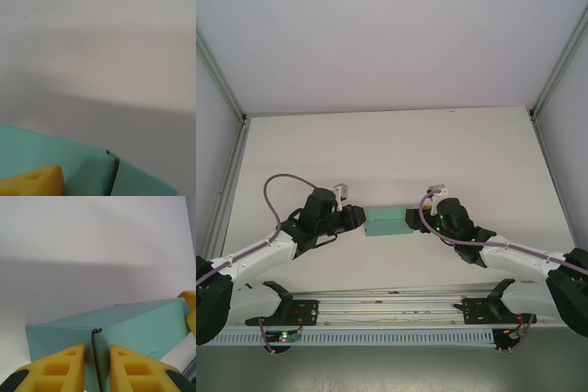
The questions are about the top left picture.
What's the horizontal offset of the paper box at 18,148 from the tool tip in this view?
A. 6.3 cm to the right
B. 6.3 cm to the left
B.
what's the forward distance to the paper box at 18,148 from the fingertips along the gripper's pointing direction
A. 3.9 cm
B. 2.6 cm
B.
